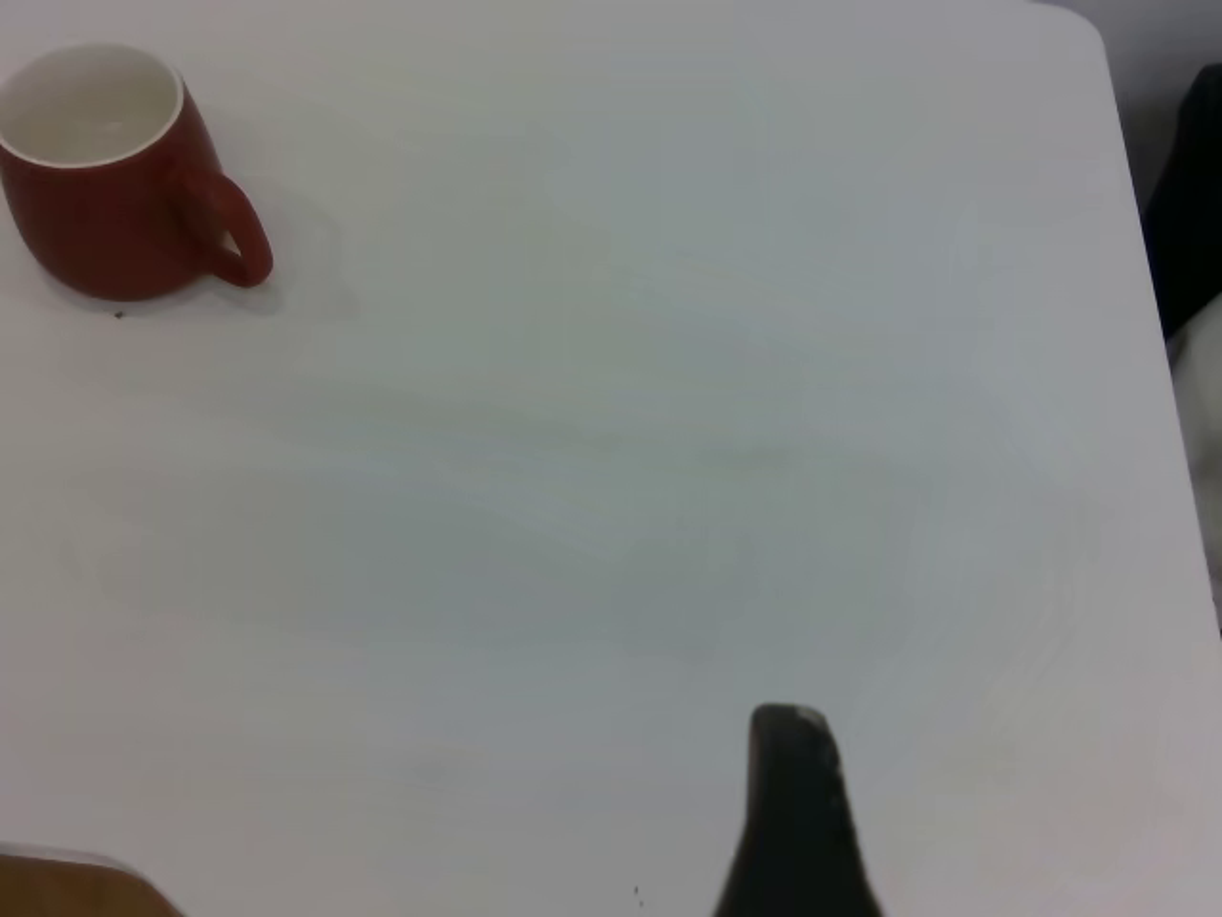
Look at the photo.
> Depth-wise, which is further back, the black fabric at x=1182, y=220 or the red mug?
The black fabric is further.
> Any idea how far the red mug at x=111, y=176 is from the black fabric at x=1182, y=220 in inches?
About 24.9 inches.
